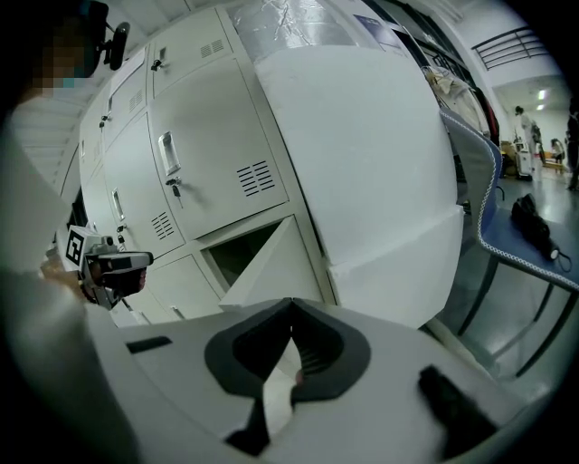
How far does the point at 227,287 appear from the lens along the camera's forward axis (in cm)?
36.8

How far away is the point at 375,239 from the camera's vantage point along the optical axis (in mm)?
288

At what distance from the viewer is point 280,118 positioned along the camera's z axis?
22.4 cm

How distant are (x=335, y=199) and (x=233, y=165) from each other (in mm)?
227

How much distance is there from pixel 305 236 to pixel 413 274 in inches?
12.96

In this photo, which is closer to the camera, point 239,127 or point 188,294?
point 239,127

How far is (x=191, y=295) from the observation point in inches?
13.99

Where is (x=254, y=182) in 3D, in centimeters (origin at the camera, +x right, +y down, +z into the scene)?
(-7.8, -10.5, 28.0)

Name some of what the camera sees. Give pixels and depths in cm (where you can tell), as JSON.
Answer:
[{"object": "handle", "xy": [169, 153]}, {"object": "big white block", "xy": [362, 164], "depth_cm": 25.2}, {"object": "open locker door", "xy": [264, 262]}]

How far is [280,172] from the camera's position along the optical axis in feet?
0.924

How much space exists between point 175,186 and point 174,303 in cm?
40.7

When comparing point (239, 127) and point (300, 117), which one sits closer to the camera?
point (300, 117)

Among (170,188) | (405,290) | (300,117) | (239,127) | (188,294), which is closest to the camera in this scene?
(300,117)

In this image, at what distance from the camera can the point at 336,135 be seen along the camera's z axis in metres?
0.234

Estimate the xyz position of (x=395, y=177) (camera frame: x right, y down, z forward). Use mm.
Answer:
(244, -126, 260)

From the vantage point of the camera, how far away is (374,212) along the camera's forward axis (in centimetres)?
27.7

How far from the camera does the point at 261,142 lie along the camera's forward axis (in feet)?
0.856

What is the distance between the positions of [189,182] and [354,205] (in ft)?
1.206
